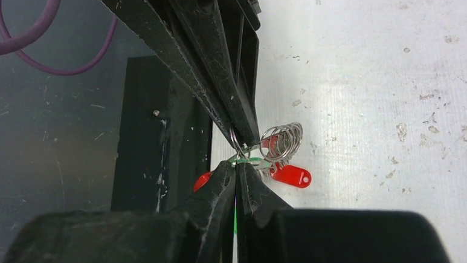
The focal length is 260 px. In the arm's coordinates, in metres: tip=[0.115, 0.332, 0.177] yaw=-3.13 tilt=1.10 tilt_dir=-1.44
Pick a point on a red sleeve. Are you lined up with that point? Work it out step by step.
Red sleeve: pixel (291, 175)
Spot straight below the gripper: (268, 181)
Gap right in the image ≈ 0.028 m
Gap up in the image ≈ 0.007 m
Image right, in the arm's axes = (cos(yaw), sin(yaw)) = (cos(-3.13), sin(-3.13)) = (-1.000, -0.012)
Image up, in the arm's axes = (-sin(yaw), cos(yaw)) = (0.012, -1.000)
Move = gap right × image right + gap up × image up = 0.028 × (-1.000, -0.012) + 0.007 × (0.012, -1.000) = (-0.028, -0.007) m
Goal = tip + move = (0.115, 0.332) + (-0.028, -0.007) = (0.087, 0.325) m
Length of the move = √((-0.028)² + (-0.007)²) = 0.029 m
Lined up (within 0.02 m)? 0.029 ≥ 0.02, so no
